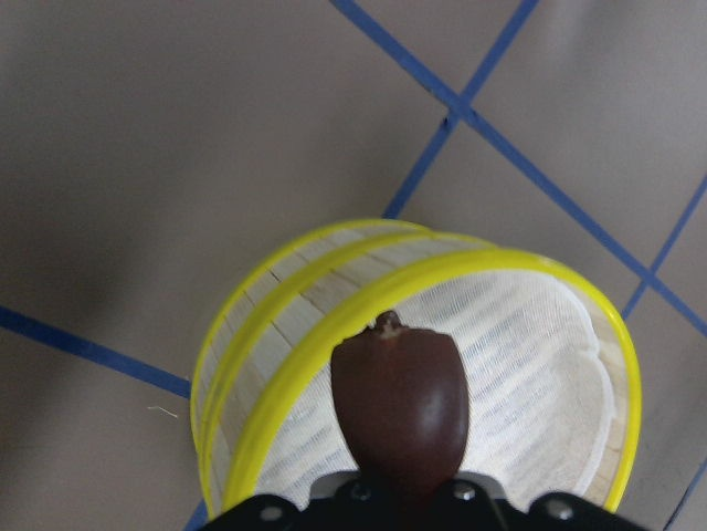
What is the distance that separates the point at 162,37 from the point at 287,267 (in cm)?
13.3

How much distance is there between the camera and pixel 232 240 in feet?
0.97

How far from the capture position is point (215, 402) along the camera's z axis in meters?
0.23

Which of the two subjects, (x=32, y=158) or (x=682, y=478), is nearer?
(x=32, y=158)

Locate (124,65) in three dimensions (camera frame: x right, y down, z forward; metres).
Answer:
(-0.117, -0.099, 0.255)

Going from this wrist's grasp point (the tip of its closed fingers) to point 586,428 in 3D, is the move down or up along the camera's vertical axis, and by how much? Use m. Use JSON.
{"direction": "down", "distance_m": 0.038}

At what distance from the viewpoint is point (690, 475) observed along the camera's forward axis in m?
0.54

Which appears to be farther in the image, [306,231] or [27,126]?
[306,231]

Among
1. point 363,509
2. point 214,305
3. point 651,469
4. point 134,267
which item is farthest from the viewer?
point 651,469

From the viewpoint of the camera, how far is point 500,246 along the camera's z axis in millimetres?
371

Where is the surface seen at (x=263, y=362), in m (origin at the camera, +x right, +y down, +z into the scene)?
(-0.039, 0.040, 0.211)

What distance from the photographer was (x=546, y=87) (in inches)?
13.99

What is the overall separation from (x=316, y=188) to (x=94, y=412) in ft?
0.59

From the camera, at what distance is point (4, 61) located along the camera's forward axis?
9.29 inches

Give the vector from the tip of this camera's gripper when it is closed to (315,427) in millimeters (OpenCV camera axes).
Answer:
(-32, 16, 75)

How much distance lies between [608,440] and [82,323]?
0.981 feet

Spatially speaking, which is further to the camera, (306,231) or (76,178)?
(306,231)

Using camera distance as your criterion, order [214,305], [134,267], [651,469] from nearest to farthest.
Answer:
[134,267], [214,305], [651,469]

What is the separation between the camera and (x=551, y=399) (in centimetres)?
29.6

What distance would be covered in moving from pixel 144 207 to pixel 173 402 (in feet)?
0.38

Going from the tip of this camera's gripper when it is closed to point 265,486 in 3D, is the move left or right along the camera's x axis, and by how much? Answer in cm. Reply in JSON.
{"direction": "left", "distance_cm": 5.3}

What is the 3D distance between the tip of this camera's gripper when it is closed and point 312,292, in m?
0.09

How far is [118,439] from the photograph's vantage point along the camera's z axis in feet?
0.97

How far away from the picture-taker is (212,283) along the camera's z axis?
0.972 ft

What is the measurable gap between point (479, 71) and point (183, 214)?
0.679 ft

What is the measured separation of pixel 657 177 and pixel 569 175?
0.311 ft

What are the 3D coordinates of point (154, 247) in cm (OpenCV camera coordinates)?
(-11.2, -0.9, 28.0)
